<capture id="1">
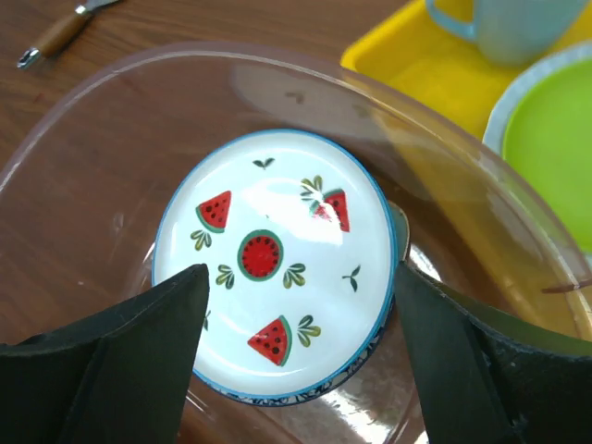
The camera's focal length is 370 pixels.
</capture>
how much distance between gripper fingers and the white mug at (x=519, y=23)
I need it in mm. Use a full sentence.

From the fingertips, the distance to the white mug at (x=519, y=23) comes to 254 mm.

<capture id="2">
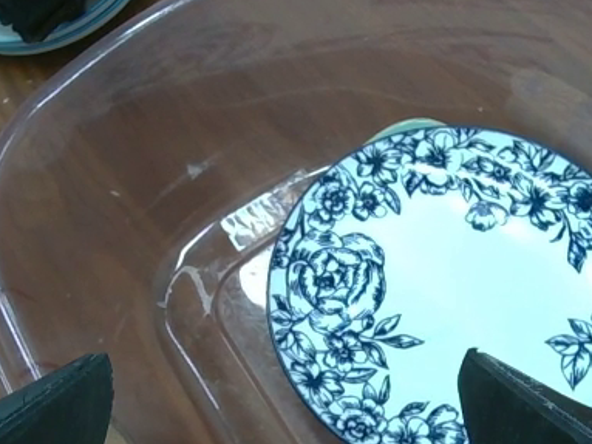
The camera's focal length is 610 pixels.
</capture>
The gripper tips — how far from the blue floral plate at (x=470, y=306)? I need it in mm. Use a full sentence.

The distance from the fingertips to the blue floral plate at (x=470, y=306) is 232 mm.

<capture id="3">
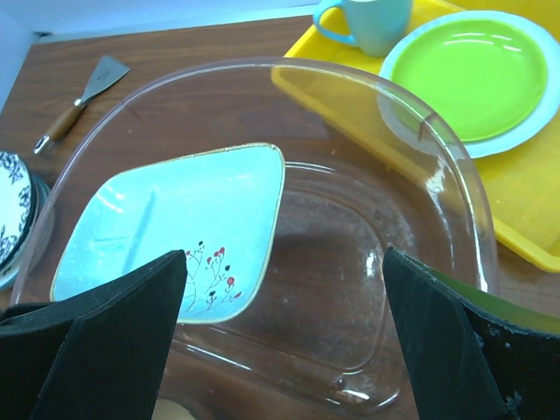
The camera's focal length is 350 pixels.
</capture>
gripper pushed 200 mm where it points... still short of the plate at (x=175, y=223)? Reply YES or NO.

NO

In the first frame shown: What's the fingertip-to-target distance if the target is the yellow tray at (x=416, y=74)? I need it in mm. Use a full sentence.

The distance separating the yellow tray at (x=416, y=74) from the fingertips is 280 mm.

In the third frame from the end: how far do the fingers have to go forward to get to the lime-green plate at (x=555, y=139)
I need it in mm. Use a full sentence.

Only counting the approach direction, the lime-green plate at (x=555, y=139) is forward of the fingertip plane by 144 mm.

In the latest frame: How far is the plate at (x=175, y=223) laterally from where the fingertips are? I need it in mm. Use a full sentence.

To be in line with the plate at (x=175, y=223), the fingertips should slide 91 mm to the left.

